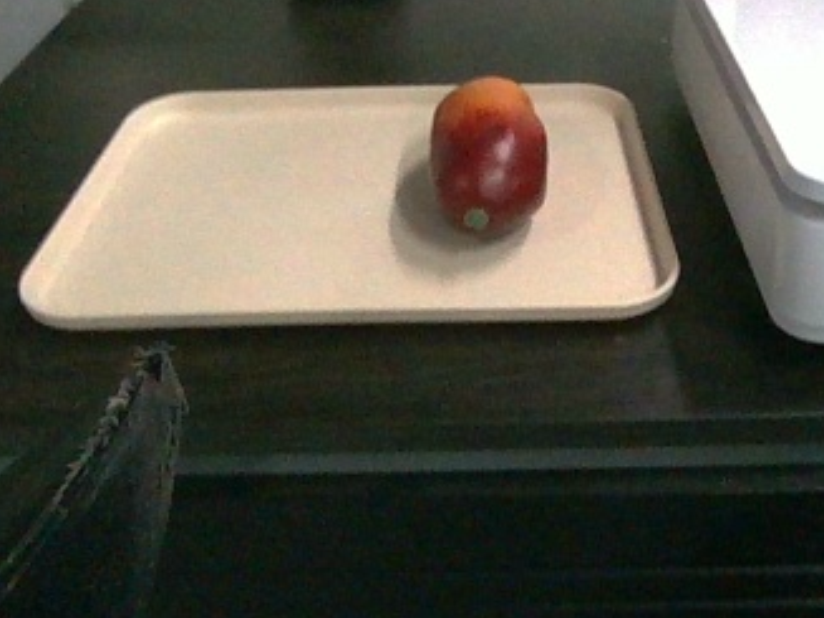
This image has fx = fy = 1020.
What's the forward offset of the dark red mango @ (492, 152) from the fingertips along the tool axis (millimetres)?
348mm
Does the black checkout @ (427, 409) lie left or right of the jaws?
Left
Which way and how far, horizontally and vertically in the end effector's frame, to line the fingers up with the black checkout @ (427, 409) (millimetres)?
Left: 35mm, down: 224mm
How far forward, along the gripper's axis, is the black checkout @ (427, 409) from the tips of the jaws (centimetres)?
22.9cm
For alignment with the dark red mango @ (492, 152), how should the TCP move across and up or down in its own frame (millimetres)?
Left: 8mm, down: 172mm
